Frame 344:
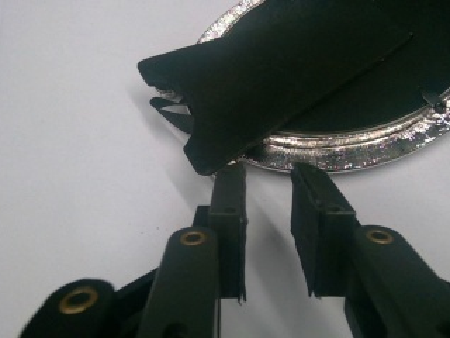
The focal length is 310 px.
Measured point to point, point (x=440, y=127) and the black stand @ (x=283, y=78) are three inches apart.
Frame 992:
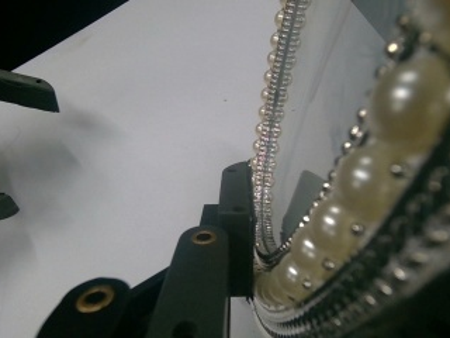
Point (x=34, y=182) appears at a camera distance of nine inches.
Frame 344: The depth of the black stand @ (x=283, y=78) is six inches.
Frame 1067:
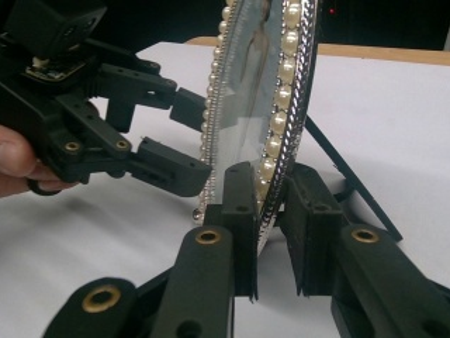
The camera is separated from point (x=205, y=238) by three inches.
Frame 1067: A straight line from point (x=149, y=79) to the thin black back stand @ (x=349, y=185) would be six inches long.
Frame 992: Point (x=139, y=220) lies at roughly seven inches from the camera.
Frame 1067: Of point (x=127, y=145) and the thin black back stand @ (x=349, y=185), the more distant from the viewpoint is the thin black back stand @ (x=349, y=185).
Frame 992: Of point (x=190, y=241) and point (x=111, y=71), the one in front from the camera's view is point (x=190, y=241).
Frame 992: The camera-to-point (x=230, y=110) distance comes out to eight inches.
